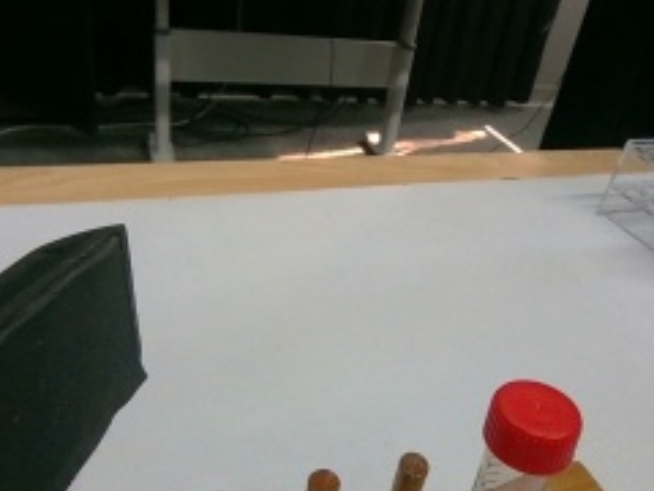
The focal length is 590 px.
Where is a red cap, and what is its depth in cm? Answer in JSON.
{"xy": [532, 426], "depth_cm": 13.1}
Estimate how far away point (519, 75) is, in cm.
271.2
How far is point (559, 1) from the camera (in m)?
2.583
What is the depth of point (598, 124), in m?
1.578
